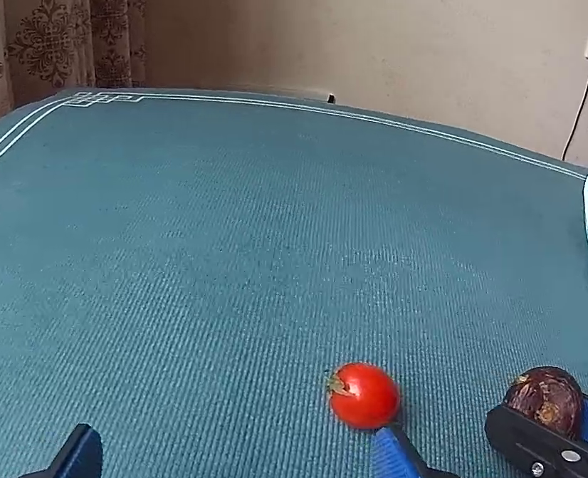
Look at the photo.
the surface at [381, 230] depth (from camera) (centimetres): 27.8
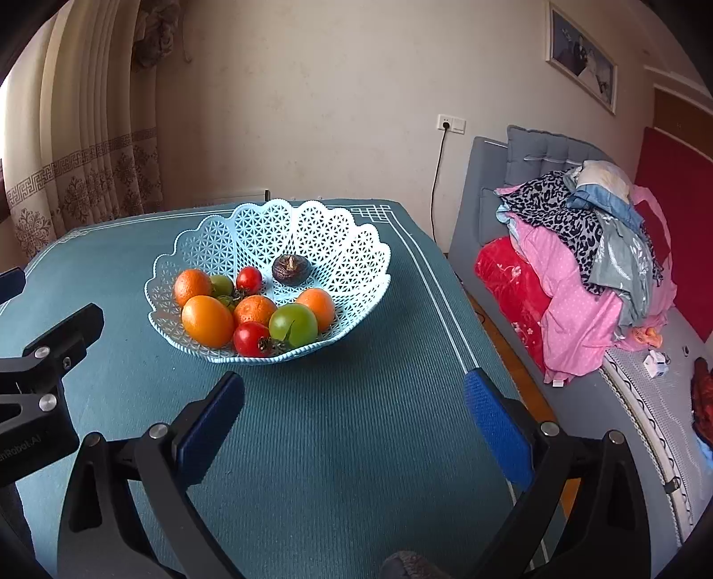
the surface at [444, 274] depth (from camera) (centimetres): 32.0
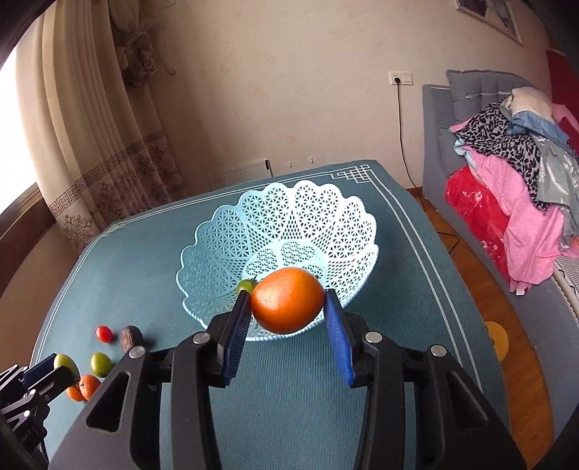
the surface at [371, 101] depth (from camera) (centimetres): 114.4
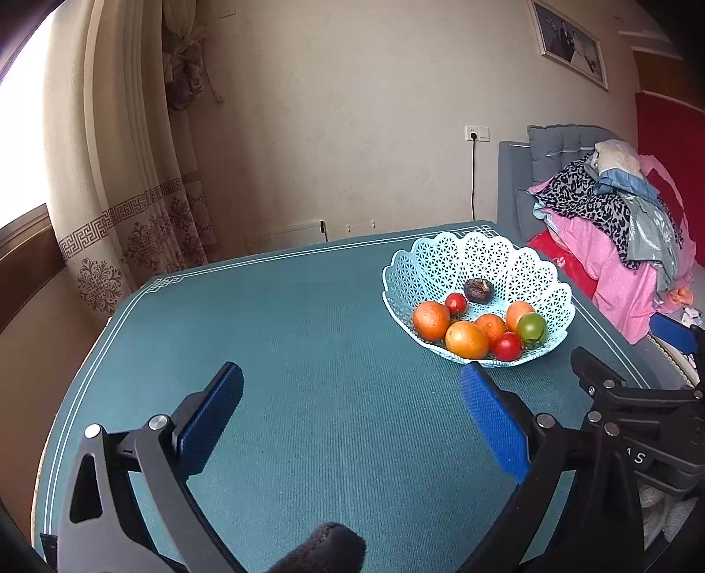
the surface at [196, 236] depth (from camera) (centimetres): 97.5
